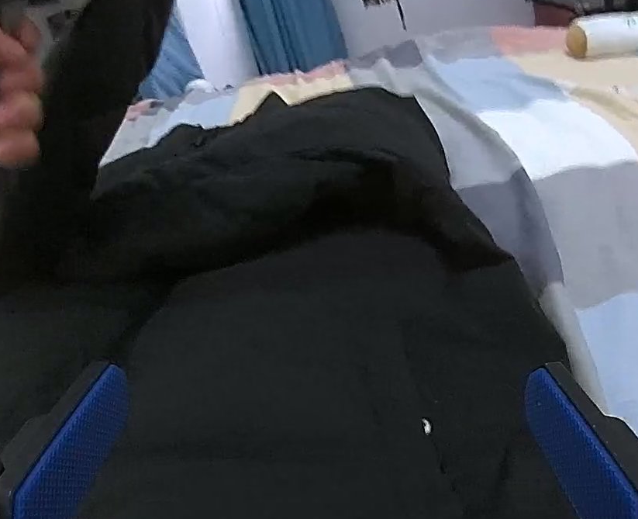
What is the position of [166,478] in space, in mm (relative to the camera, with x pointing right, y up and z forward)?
(-81, -118, 228)

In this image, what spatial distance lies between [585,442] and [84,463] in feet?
0.346

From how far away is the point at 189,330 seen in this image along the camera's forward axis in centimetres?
33.4

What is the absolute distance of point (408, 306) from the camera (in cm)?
31.6

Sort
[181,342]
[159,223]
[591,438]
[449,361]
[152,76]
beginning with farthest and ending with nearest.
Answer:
[152,76], [159,223], [181,342], [449,361], [591,438]

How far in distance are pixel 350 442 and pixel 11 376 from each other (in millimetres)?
272

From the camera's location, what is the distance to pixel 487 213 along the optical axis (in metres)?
0.402

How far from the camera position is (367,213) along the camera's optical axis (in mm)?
376

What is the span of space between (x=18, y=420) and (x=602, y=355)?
38.7 cm

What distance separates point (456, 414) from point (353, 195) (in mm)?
188

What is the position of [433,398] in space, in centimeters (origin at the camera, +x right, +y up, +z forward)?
(6.4, -7.8, 25.5)

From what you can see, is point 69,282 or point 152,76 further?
point 152,76

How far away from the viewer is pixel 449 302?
0.307 metres

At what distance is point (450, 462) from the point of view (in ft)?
0.718

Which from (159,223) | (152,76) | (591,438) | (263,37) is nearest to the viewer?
(591,438)

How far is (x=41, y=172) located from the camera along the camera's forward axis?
316 millimetres

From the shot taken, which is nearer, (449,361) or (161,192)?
(449,361)

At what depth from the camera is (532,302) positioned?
0.271 meters

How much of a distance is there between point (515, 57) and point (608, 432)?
0.797m

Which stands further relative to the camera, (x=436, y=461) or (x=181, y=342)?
(x=181, y=342)

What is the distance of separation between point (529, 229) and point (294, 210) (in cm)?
18.7

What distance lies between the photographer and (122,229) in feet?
1.310

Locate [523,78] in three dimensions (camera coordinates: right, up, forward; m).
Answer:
(0.306, 0.265, 0.628)
